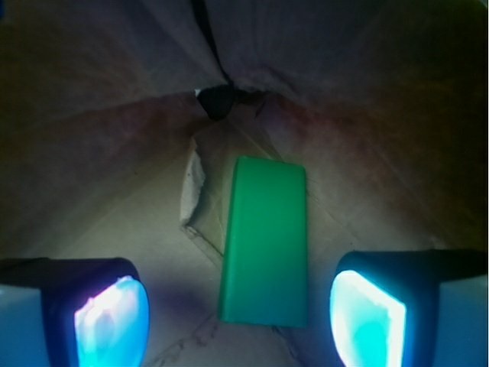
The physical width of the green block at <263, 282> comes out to 3 centimeters.
